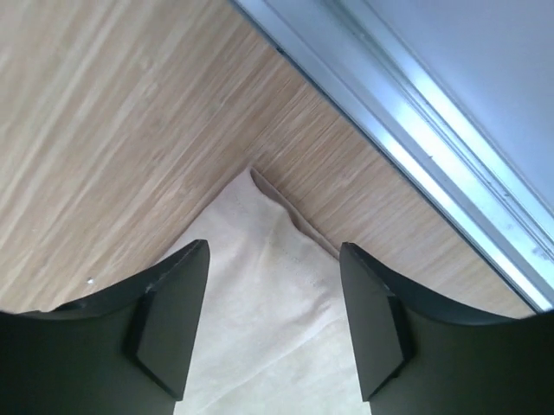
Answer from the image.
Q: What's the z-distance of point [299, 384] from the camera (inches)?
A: That's 9.3in.
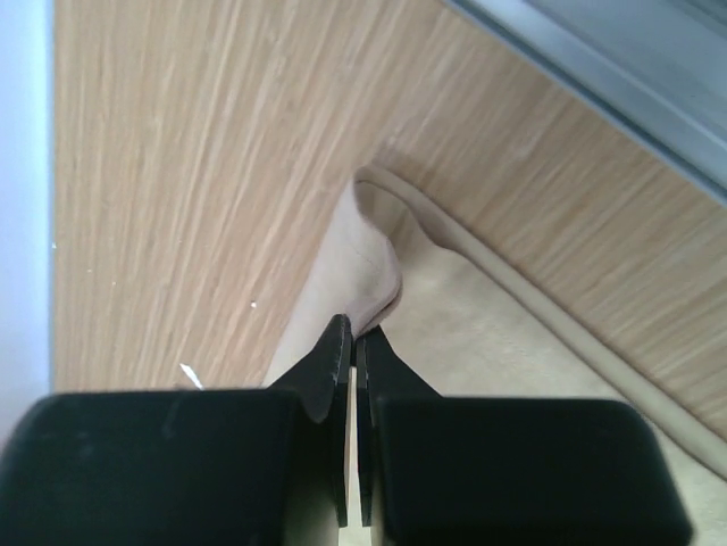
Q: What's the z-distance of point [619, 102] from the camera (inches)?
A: That's 5.1in.
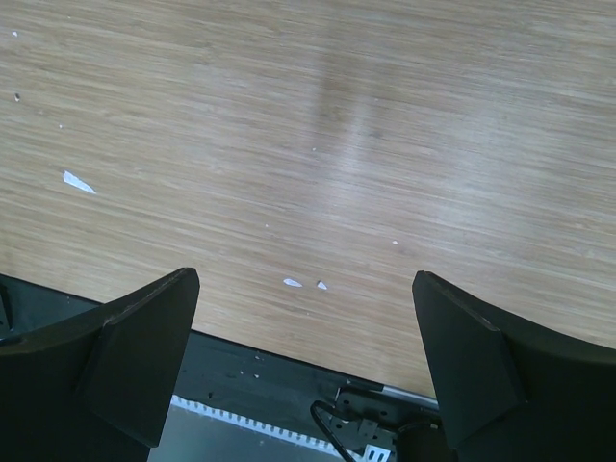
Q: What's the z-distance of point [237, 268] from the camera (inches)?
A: That's 14.3in.
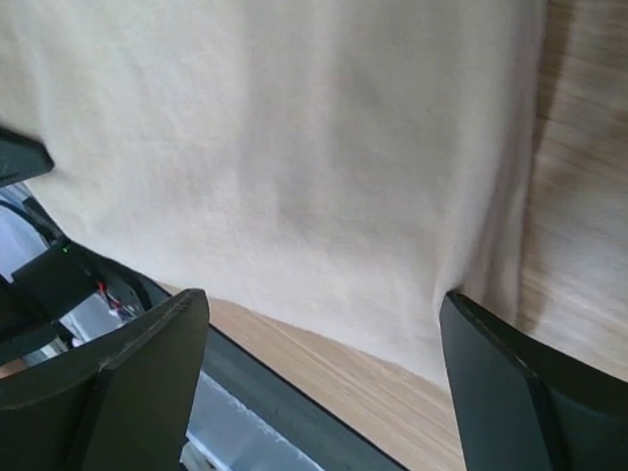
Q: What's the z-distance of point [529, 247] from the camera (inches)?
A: That's 6.1in.
